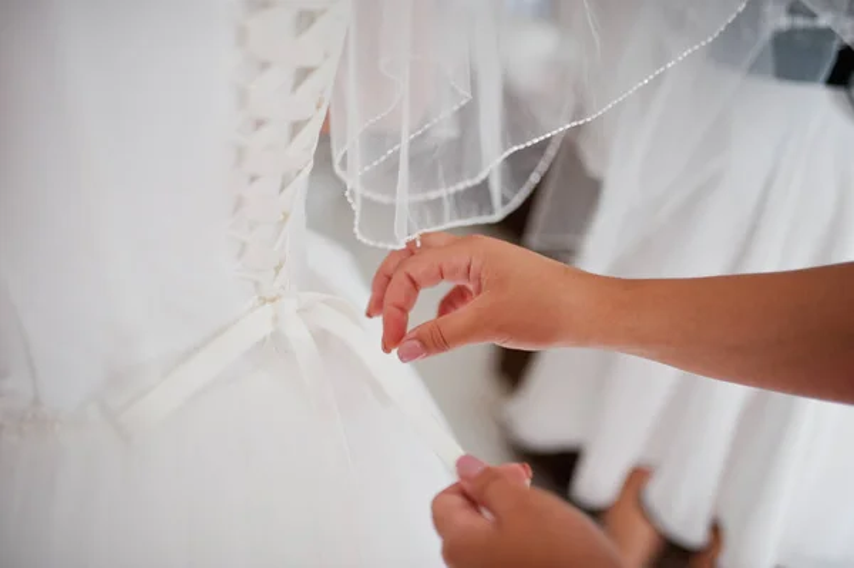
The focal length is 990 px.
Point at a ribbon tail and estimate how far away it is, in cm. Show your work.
Location: (390, 385)
Edges: (319, 305), (456, 463)
Size in pixels = √((456 - 319)² + (463 - 305)²) = 209 px
Actual size ≈ 16.0 cm
Depth = focal length × actual size / size in pixels = 990 × 16.0 / 209 = 75.8 cm
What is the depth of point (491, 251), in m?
0.755
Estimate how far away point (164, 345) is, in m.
0.716
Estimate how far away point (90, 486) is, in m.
0.665
